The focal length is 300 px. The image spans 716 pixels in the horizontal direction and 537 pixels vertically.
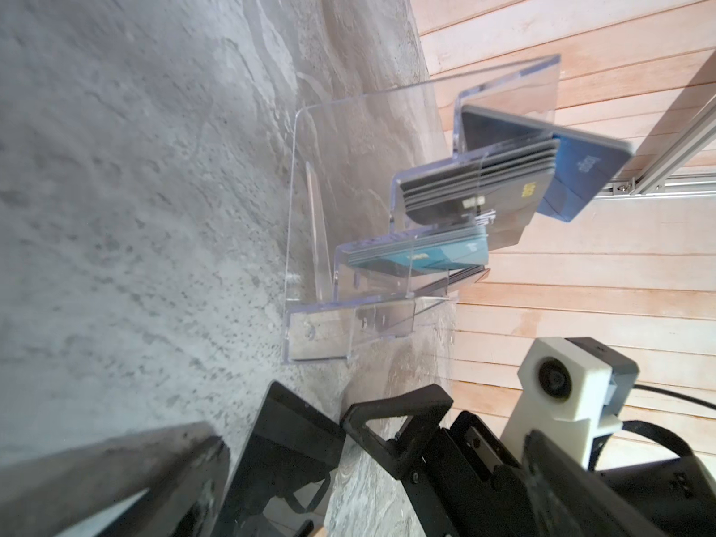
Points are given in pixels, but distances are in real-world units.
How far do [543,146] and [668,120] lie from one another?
61.8 cm

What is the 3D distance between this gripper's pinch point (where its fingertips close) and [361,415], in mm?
89

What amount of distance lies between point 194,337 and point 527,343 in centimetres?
79.1

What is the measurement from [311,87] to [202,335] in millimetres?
112

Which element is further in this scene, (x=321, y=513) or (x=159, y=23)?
(x=321, y=513)

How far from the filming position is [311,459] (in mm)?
148

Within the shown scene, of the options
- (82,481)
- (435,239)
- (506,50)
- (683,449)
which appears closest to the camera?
(82,481)

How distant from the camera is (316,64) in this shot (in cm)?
14.6

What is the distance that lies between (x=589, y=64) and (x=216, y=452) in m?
0.550

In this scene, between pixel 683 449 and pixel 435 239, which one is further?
pixel 683 449

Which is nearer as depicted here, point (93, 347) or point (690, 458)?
point (93, 347)

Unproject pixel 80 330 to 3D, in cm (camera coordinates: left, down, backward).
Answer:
(5.9, 1.2, -6.7)

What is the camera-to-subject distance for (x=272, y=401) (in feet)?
0.401

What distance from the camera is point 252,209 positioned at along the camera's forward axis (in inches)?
4.38

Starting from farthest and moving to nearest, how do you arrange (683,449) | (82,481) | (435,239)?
(683,449), (435,239), (82,481)

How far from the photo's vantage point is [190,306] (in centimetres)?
9.0

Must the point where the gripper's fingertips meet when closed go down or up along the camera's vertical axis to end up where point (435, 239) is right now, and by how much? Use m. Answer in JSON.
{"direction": "up", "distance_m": 0.063}

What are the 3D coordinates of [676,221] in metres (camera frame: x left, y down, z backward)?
(-0.691, -0.094, -0.623)

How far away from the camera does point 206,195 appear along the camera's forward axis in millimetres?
94

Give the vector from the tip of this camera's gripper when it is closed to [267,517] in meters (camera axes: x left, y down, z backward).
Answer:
(0.040, 0.041, -0.028)

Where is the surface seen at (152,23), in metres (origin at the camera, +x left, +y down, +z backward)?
(0.051, -0.057, -0.080)

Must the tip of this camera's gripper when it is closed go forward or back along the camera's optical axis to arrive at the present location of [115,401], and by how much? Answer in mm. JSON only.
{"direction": "back", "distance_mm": 20}

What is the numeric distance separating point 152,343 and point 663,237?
0.912 m

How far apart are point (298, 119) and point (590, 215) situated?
2.625ft

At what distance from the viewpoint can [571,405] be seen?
0.140m

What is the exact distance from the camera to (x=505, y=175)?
0.347ft

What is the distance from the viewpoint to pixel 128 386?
0.075 metres
